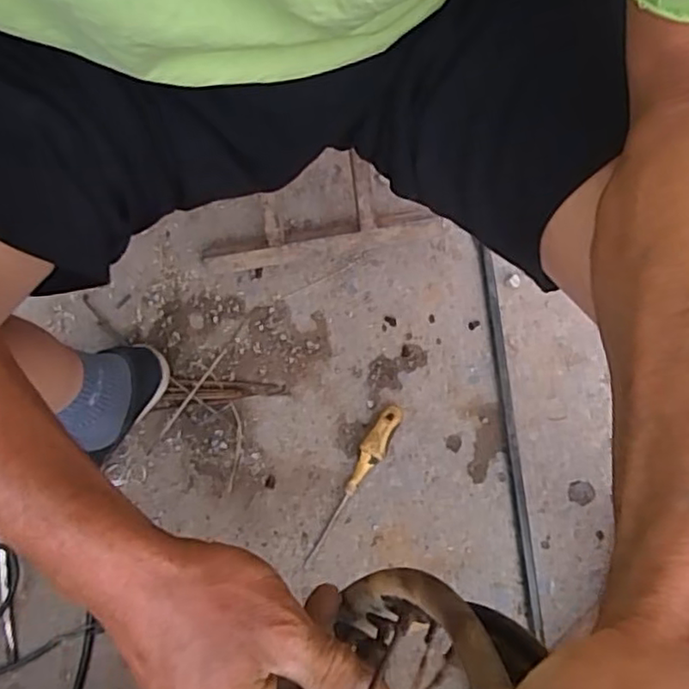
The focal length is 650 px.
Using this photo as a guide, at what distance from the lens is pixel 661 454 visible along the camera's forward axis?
16.7 centimetres

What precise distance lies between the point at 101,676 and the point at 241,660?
58.0 centimetres

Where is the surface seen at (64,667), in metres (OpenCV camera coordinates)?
(-0.315, 0.363, 0.726)

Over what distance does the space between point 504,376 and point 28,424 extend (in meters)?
0.615

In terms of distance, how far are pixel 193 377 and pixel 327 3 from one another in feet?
1.799

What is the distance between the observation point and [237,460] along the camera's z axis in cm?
76.8

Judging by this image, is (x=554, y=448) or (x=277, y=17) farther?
(x=554, y=448)

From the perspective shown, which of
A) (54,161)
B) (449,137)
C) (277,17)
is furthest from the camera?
(449,137)

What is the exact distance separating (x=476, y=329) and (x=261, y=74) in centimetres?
49.8

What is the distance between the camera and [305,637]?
27.3 centimetres

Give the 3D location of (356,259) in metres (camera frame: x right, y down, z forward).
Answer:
(0.016, -0.108, 0.821)

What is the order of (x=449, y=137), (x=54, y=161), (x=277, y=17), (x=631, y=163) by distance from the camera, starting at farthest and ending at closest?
1. (x=449, y=137)
2. (x=54, y=161)
3. (x=277, y=17)
4. (x=631, y=163)

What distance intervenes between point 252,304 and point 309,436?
0.588 feet

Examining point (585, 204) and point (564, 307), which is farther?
point (564, 307)

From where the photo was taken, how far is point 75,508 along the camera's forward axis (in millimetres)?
261

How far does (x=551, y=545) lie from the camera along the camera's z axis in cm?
76.2

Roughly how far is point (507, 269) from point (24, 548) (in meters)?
0.677

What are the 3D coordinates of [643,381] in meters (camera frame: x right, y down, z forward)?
(0.088, 0.011, 0.191)

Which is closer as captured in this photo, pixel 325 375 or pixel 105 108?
pixel 105 108

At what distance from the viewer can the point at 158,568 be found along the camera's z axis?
0.263 metres

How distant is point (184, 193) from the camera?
48.7 cm

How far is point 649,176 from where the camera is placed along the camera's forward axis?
0.245m

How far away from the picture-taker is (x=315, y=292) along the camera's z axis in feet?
2.668
